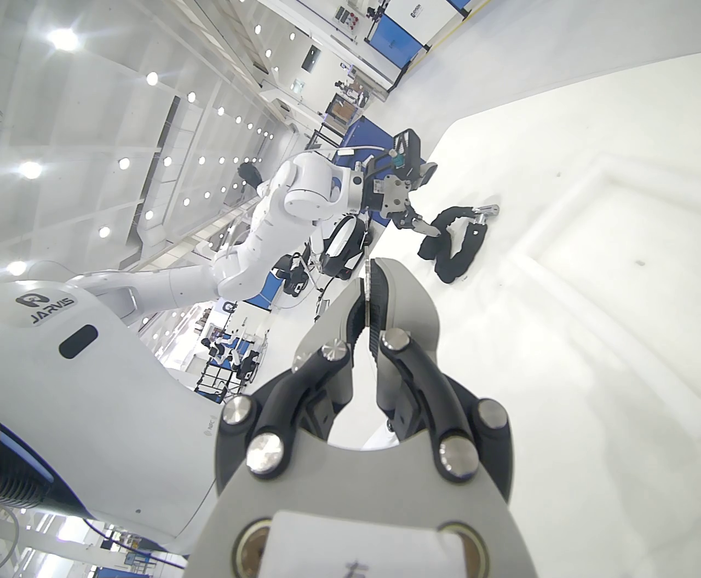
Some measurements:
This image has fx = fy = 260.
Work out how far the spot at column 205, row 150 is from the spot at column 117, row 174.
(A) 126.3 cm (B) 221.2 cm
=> B
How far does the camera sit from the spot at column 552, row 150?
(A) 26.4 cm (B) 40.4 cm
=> B
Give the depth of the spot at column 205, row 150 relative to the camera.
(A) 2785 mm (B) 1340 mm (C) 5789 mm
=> C
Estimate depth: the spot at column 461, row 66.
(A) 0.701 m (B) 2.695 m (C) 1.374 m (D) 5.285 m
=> B
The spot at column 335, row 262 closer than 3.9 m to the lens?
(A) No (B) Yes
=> B
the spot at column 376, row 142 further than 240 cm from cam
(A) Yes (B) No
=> B
